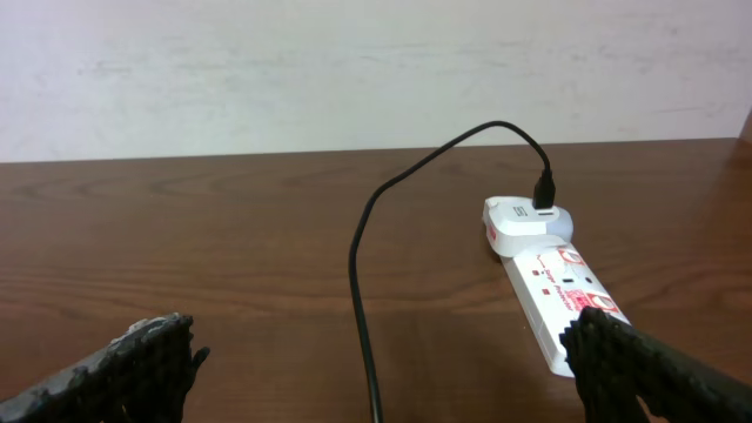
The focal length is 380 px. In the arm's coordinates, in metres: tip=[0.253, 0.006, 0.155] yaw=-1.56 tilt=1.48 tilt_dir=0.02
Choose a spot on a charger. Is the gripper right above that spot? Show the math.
Charger: pixel (518, 225)
Going straight down, the gripper lands: below the image
Gap right in the image ≈ 0.118 m
Gap up in the image ≈ 0.215 m
Image right, in the arm's axes = (cos(yaw), sin(yaw)) = (cos(-1.56), sin(-1.56)) = (0.011, -1.000)
Image up, in the arm's axes = (-sin(yaw), cos(yaw)) = (1.000, 0.011)
Move = gap right × image right + gap up × image up = 0.118 × (0.011, -1.000) + 0.215 × (1.000, 0.011) = (0.216, -0.116) m
Goal = tip + move = (0.253, 0.006) + (0.216, -0.116) = (0.469, -0.110) m
Distance to move = √(0.216² + (-0.116)²) = 0.245 m
Lined up (within 0.02 m)? 0.245 ≥ 0.02, so no
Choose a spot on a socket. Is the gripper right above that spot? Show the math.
Socket: pixel (546, 282)
Going straight down, the gripper lands: below the image
Gap right in the image ≈ 0.130 m
Gap up in the image ≈ 0.171 m
Image right, in the arm's axes = (cos(yaw), sin(yaw)) = (cos(-1.56), sin(-1.56)) = (0.011, -1.000)
Image up, in the arm's axes = (-sin(yaw), cos(yaw)) = (1.000, 0.011)
Move = gap right × image right + gap up × image up = 0.130 × (0.011, -1.000) + 0.171 × (1.000, 0.011) = (0.172, -0.128) m
Goal = tip + move = (0.253, 0.006) + (0.172, -0.128) = (0.425, -0.122) m
Distance to move = √(0.172² + (-0.128)²) = 0.214 m
Lined up (within 0.02 m)? 0.214 ≥ 0.02, so no
